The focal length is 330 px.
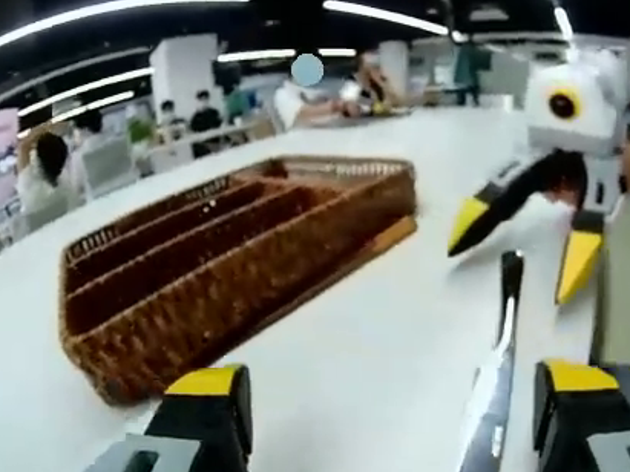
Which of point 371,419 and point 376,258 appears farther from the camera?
point 376,258

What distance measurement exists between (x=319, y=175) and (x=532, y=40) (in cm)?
558.5

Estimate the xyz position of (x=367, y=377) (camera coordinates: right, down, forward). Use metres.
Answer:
(0.025, 0.074, 0.156)

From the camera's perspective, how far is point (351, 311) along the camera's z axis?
0.685ft

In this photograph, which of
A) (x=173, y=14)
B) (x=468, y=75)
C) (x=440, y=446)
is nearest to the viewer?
(x=440, y=446)

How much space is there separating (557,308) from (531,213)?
159 mm

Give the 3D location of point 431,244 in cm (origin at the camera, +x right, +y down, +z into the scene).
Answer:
(10.0, 0.8, 26.8)

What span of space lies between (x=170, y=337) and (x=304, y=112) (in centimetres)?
138.9

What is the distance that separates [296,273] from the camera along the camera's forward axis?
0.770 ft

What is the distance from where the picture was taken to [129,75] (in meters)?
3.784

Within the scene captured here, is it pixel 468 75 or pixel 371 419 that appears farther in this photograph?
pixel 468 75

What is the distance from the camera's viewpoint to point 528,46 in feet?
12.096

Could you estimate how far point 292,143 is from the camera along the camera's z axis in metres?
1.036

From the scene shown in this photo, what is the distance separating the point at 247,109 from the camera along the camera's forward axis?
11.921 feet

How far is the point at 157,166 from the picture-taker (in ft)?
8.022

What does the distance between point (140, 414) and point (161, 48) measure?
4565 mm

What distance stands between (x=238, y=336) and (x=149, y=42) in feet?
15.893

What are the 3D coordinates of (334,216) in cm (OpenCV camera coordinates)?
(1.5, -1.5, 25.2)

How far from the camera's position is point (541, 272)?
0.638 feet

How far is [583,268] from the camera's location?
0.467 feet

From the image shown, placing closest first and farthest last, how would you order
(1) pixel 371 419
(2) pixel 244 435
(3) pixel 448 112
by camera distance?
(2) pixel 244 435 → (1) pixel 371 419 → (3) pixel 448 112

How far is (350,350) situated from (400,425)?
59 millimetres
